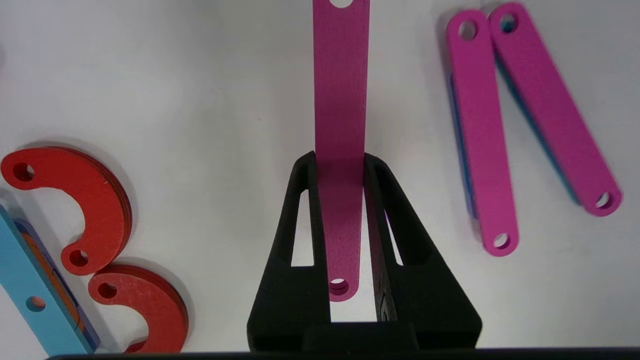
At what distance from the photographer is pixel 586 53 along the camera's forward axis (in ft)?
0.56

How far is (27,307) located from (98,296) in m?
0.04

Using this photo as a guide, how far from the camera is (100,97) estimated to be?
16.0 centimetres

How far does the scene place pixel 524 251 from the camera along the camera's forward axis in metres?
0.19

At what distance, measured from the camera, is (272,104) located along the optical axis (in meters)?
0.17

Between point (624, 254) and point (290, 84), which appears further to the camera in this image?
point (624, 254)

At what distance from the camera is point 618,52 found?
0.560 feet

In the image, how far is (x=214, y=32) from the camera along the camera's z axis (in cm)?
15.7

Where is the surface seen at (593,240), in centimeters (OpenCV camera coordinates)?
(16.9, 3.8, 19.4)

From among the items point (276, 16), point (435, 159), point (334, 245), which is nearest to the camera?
point (334, 245)

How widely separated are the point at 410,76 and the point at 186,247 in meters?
0.15

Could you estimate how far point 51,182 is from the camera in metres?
0.16

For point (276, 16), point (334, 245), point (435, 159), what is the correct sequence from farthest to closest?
1. point (435, 159)
2. point (276, 16)
3. point (334, 245)

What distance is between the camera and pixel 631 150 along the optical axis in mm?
183

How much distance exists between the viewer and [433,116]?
172 mm

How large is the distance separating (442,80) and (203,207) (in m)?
0.14

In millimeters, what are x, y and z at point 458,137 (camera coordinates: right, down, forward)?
(77, -22, 175)

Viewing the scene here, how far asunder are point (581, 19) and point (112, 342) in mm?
317

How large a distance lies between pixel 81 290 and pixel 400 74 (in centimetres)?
21.3

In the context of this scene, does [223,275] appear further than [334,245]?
Yes

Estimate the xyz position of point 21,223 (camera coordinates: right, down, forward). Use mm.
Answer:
(-156, 24, 168)

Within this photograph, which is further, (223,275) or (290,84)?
(223,275)

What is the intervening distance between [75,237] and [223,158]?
0.09 m
